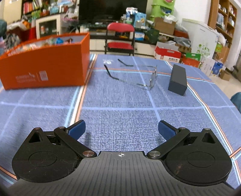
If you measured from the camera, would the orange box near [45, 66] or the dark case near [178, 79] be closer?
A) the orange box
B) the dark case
A
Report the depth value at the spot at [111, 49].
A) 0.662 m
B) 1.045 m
B
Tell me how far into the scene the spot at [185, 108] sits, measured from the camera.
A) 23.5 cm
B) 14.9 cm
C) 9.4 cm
A
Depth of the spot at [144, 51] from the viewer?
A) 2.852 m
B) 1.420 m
B
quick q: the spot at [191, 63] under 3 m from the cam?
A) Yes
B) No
A
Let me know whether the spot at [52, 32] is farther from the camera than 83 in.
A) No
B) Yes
A
